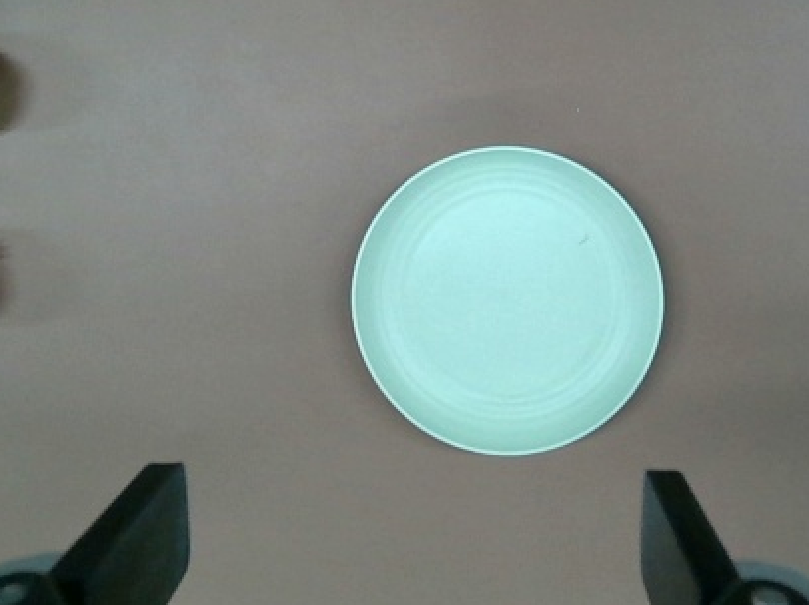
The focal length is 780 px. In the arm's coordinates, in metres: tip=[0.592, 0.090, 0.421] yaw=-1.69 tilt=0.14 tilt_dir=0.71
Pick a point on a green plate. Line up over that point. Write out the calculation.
Green plate: pixel (510, 278)
Spot straight below the gripper: (511, 271)
Gap right in the image ≈ -0.001 m
Gap up in the image ≈ -0.005 m
Image right, in the arm's axes = (cos(yaw), sin(yaw)) = (cos(-1.69), sin(-1.69)) = (-0.119, -0.993)
Image up, in the arm's axes = (-sin(yaw), cos(yaw)) = (0.993, -0.119)
Move = gap right × image right + gap up × image up = -0.001 × (-0.119, -0.993) + (-0.005) × (0.993, -0.119) = (-0.005, 0.002) m
Goal = tip + move = (0.592, 0.090) + (-0.005, 0.002) = (0.587, 0.092) m
Distance to move = √((-0.005)² + 0.002²) = 0.005 m
Already lined up (within 0.02 m)? 0.005 < 0.02, so yes
